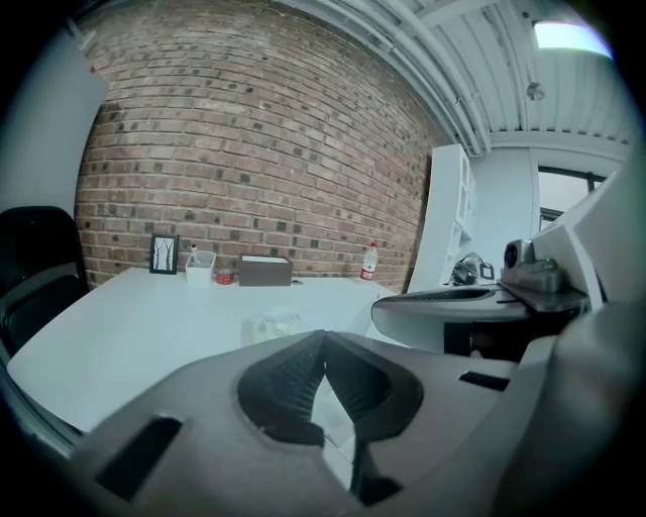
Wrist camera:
**How far is the point at (233,208) from me, looking through this camera in meters? Number only.**
0.54

**distance from camera to the point at (242,251) in meters? Number only.**
0.59

**Please tell me the depth of the point at (406,203) as seen from the camera. [meters] Number only.**
1.03

**Can you tell how far the point at (309,257) is from the camera in meters? Number only.**
0.75

**What depth does the camera see the point at (229,314) at in meters? Number only.**
0.34

**What depth would a depth sensor at the camera report for the point at (230,191) in meters? Number only.**
0.52

**In this picture, how far from the camera is the point at (262,151) in meters? Number only.**
0.53

